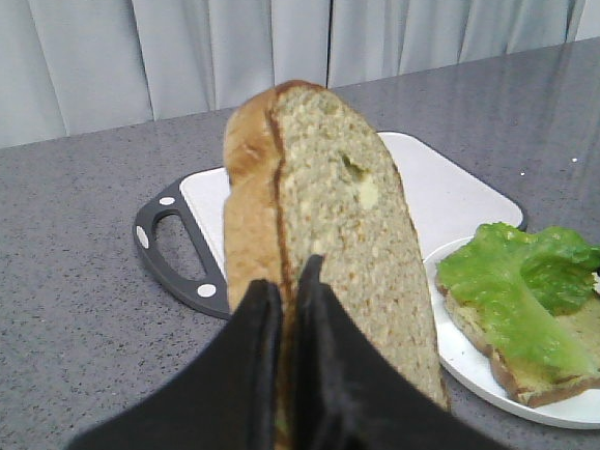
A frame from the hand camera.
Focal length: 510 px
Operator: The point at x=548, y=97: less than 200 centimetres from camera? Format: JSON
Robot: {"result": true}
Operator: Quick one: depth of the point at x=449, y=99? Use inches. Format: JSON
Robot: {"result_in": 30.3}
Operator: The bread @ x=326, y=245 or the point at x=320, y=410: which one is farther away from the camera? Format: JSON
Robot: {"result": "bread @ x=326, y=245"}
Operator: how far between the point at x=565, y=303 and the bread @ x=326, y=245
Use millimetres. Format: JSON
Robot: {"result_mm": 291}
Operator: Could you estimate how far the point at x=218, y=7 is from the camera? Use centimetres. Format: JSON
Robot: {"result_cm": 66.8}
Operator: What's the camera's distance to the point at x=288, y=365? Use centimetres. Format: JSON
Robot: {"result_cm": 11.4}
